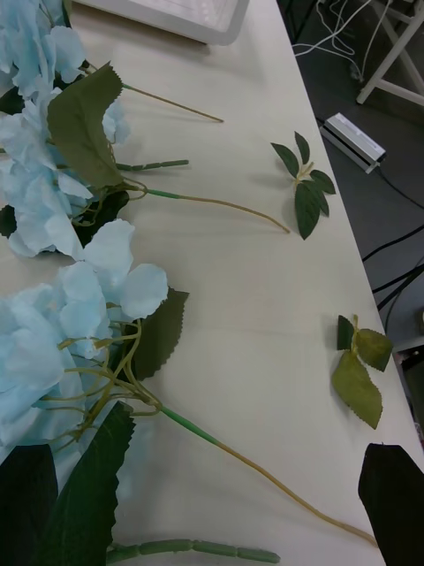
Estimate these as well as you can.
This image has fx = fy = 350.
1. Distance from camera to the point at (322, 509) minus distance to the point at (17, 424): what is it, in centimeters? Round it. Number only.
10
2. Distance from camera to the point at (387, 132) minus distance to the point at (98, 218): what is it, in centimeters? Round it. Number only.
209
3. Distance from camera to the point at (407, 114) minus distance to the point at (291, 422): what is it, in centimeters? Round it. Number only.
236
4. how far apart the point at (17, 424) and the point at (82, 190)
[centimeters] Round it. Number only.
16
